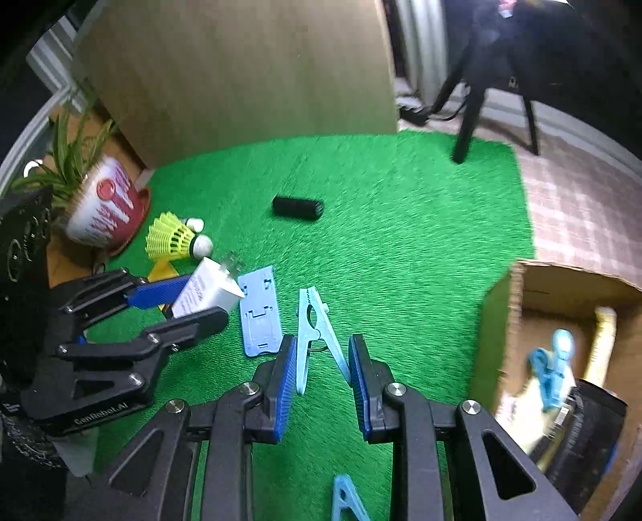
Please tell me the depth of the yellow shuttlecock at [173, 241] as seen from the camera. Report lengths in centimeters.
Roughly 24.5 cm.

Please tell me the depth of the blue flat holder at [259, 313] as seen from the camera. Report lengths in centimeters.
Roughly 20.9 cm.

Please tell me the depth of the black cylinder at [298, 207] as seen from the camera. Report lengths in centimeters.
Roughly 23.8 cm.

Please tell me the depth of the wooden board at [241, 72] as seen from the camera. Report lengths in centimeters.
Roughly 22.6 cm.

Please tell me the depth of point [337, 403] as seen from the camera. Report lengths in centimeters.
Roughly 16.9 cm.

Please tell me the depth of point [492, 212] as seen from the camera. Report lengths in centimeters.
Roughly 18.8 cm.

